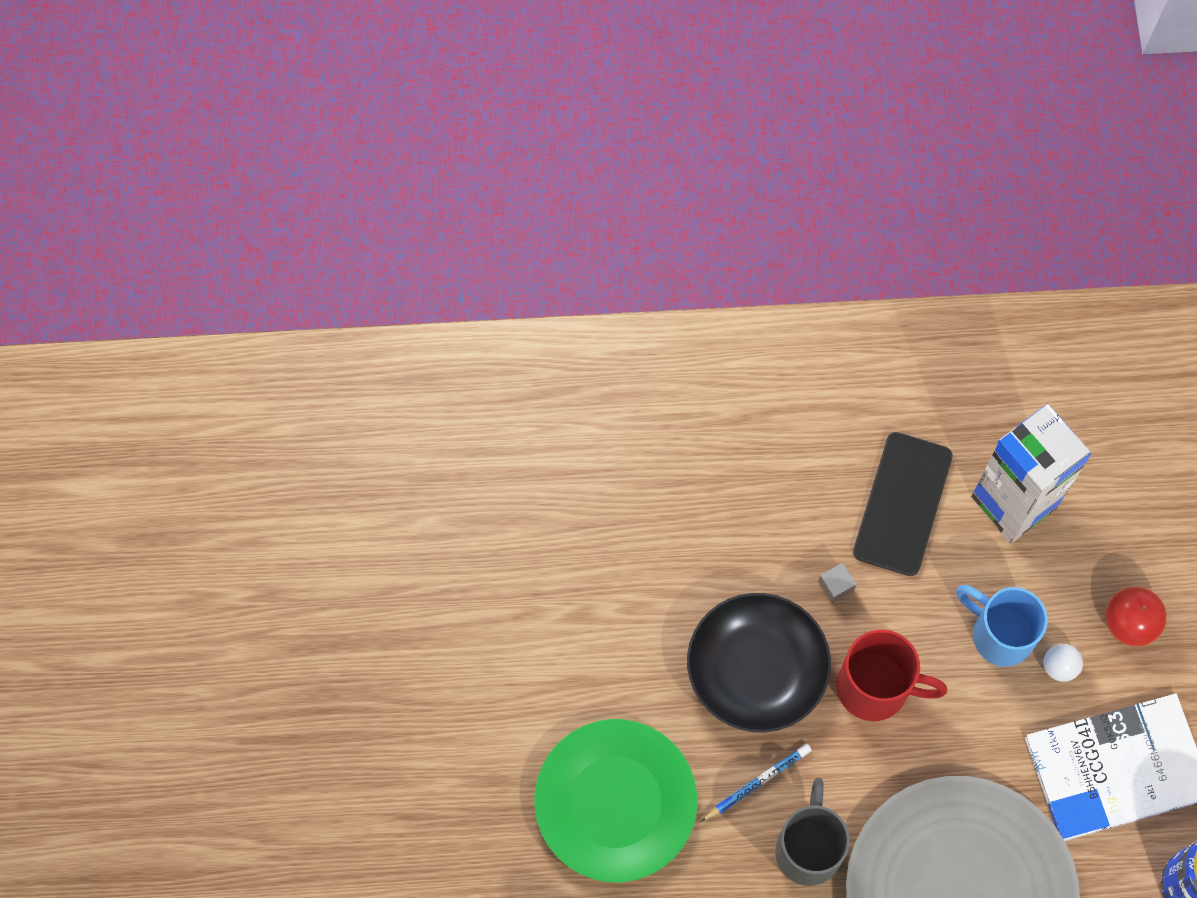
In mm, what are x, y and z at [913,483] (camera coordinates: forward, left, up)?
(2520, -362, -40)

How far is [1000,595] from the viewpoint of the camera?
2419mm

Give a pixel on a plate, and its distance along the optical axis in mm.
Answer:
(615, 800), 2405 mm

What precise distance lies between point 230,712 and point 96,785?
0.17 meters

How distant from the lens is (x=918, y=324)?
259.4cm

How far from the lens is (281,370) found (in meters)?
2.58

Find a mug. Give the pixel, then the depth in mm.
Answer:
(882, 675), 2450 mm

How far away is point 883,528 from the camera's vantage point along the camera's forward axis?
2.50m

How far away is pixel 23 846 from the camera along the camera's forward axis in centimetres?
239.4

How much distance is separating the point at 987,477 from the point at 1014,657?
201 mm

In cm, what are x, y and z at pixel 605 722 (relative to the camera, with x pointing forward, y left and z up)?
(242.1, -0.8, -30.2)

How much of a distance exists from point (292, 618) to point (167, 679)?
0.15 meters

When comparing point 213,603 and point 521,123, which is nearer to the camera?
point 213,603

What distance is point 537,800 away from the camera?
7.850ft

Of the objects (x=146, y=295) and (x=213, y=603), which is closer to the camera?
(x=213, y=603)

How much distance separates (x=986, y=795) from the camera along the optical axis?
2392mm

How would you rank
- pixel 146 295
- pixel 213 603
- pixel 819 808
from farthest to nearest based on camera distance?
pixel 146 295 > pixel 213 603 > pixel 819 808

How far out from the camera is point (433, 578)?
2.49 metres

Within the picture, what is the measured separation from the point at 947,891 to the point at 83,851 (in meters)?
0.94
